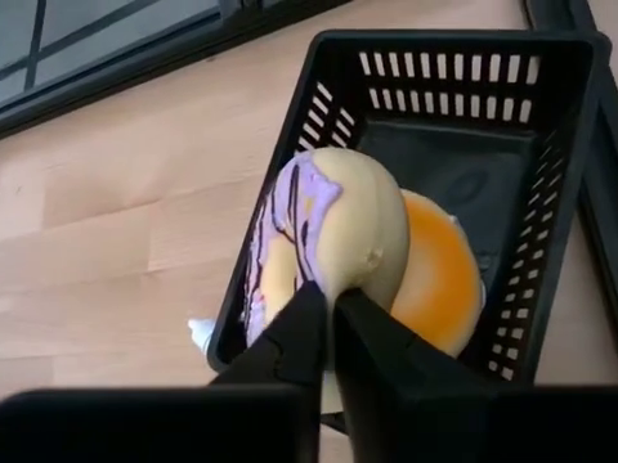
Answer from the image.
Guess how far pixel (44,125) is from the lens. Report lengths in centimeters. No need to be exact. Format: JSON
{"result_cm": 34}

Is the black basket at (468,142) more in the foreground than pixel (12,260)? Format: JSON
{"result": true}

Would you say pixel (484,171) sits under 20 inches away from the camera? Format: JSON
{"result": true}

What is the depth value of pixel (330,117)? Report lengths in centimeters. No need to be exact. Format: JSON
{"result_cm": 20}

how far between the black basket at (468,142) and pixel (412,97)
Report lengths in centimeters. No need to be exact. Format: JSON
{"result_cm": 3}

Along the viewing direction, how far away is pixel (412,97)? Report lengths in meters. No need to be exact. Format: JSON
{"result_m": 0.20}

